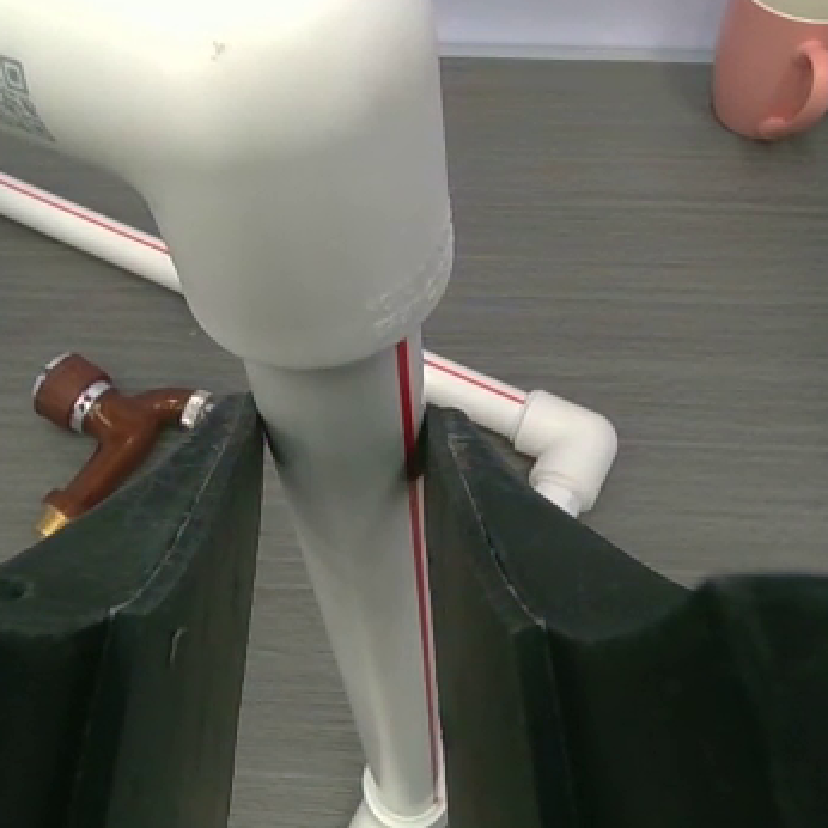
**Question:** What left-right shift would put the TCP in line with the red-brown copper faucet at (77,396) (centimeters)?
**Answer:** About 14.2 centimeters left.

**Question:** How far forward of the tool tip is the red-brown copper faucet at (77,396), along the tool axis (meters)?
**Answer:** 0.198 meters.

